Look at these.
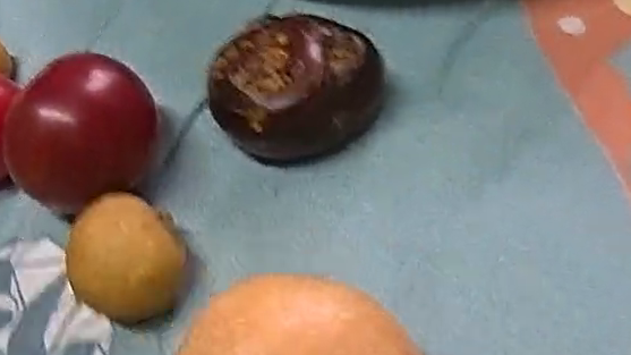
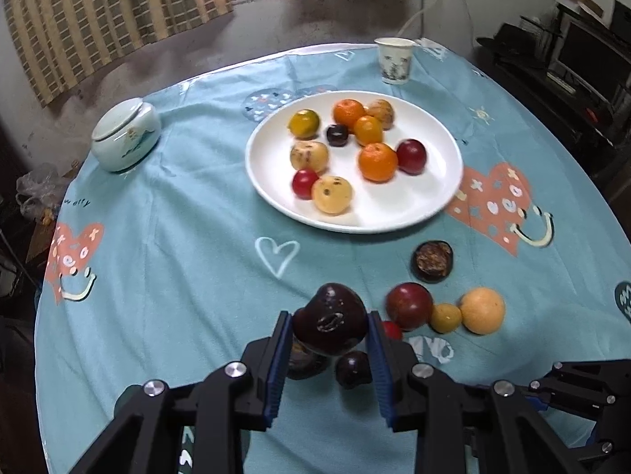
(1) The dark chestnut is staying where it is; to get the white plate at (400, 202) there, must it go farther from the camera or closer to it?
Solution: closer
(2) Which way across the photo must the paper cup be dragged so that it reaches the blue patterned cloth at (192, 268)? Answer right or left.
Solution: left
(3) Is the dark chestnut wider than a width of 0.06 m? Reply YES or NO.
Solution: NO
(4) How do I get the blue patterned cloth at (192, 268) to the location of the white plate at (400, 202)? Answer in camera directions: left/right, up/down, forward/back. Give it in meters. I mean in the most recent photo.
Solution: right by 0.220 m / up by 0.069 m / forward by 0.025 m
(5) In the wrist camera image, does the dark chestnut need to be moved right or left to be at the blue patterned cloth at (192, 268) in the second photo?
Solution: left
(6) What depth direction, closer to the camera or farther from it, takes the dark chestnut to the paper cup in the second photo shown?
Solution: farther
